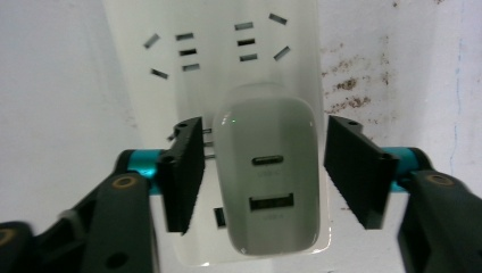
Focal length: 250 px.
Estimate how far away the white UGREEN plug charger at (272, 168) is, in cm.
8.8
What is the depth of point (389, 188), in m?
0.071
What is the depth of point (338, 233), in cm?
16.4
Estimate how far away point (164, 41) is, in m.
0.104
